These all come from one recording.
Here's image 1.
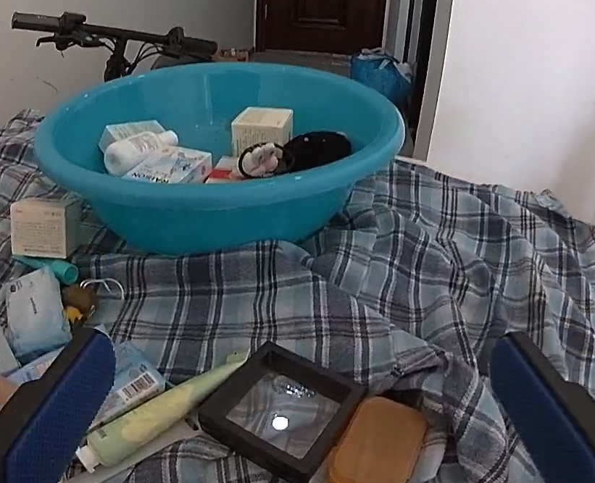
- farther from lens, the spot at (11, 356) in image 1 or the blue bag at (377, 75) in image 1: The blue bag at (377, 75) in image 1
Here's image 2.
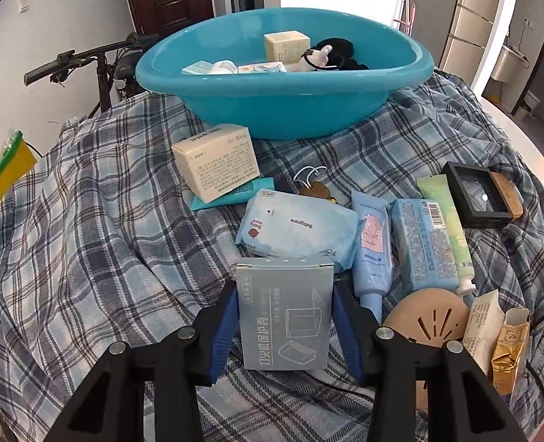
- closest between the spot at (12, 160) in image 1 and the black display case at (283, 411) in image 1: The black display case at (283, 411) in image 1
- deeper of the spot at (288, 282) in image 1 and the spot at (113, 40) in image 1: The spot at (113, 40) in image 1
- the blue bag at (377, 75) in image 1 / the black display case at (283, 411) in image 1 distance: 2610 millimetres
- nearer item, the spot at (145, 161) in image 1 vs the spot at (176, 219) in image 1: The spot at (176, 219) in image 1
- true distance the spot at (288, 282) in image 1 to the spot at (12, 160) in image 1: 402 millimetres
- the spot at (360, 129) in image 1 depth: 441 millimetres
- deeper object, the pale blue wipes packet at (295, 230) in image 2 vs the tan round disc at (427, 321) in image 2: The pale blue wipes packet
